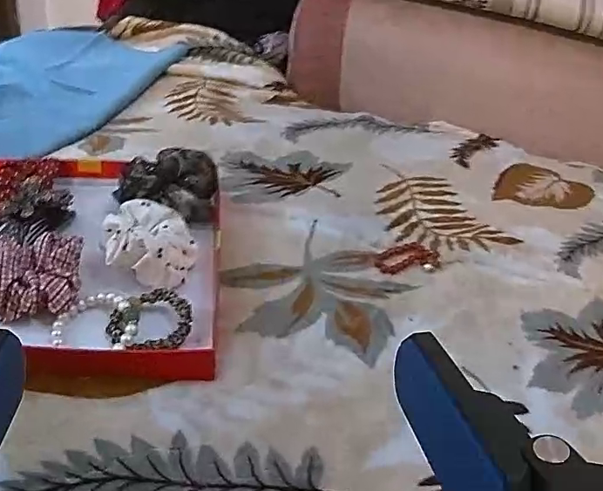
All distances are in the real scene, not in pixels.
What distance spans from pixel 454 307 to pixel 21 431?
344 mm

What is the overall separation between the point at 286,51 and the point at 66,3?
2.577 feet

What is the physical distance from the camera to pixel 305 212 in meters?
0.528

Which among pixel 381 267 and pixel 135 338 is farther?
pixel 381 267

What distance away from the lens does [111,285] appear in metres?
0.407

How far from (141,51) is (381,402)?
0.716 m

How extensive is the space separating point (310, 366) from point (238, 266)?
125mm

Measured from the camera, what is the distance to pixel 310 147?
2.156ft

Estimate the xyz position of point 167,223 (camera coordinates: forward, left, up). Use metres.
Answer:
(0.433, 0.110, 0.017)

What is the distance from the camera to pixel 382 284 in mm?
460

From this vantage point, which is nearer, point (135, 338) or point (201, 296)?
point (135, 338)

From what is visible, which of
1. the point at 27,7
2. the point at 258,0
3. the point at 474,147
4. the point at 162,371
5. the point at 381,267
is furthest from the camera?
the point at 27,7

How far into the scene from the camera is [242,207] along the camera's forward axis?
1.747 feet

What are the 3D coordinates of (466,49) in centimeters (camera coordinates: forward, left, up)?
(72.7, -25.2, 27.9)

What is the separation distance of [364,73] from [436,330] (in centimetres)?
49.3

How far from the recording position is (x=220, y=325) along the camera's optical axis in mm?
398

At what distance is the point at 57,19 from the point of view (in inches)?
50.84

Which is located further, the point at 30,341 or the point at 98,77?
the point at 98,77

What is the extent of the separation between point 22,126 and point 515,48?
2.280ft

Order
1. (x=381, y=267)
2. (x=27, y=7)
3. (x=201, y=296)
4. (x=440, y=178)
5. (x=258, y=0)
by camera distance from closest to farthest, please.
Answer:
(x=201, y=296)
(x=381, y=267)
(x=440, y=178)
(x=258, y=0)
(x=27, y=7)

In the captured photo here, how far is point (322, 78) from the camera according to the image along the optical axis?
81.8 centimetres

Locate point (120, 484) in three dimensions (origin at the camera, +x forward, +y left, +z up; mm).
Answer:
(279, 99, -142)

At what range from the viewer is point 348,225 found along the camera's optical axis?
0.517 metres
